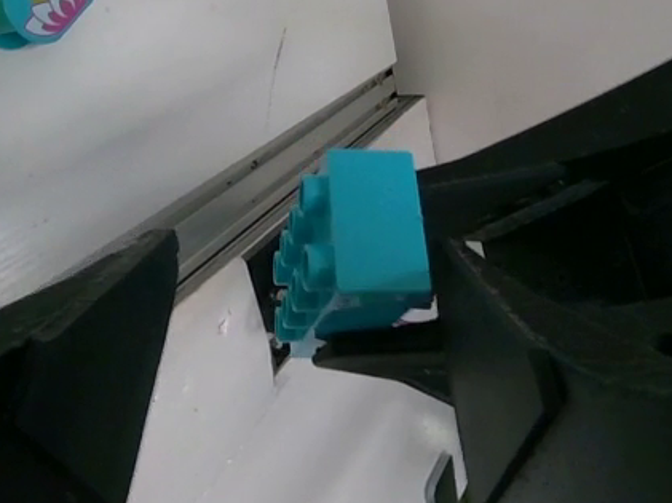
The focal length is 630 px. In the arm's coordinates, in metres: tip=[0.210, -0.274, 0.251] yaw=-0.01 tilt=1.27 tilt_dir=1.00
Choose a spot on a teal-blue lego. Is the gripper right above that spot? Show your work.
Teal-blue lego: pixel (350, 261)
Going straight down, the gripper lands at: (289, 247)
Error right in the image ≈ -0.016 m (as if seen from straight overhead; perspective puts the point's pixel right of the landing spot)
Error up in the image ≈ -0.001 m
Image right, in the arm's axes = (cos(yaw), sin(yaw)) = (cos(-0.01), sin(-0.01)) = (1.000, -0.010)
Image up, in the arm's axes = (-sin(yaw), cos(yaw)) = (0.010, 1.000)
Move = error right × image right + error up × image up = -0.016 × (1.000, -0.010) + (-0.001) × (0.010, 1.000) = (-0.016, -0.001) m
Target = tip + move = (0.210, -0.274) + (-0.016, -0.001) = (0.194, -0.275) m
Distance to move = √((-0.016)² + (-0.001)²) = 0.016 m
Lined up (within 0.02 m)? 0.016 < 0.02, so yes
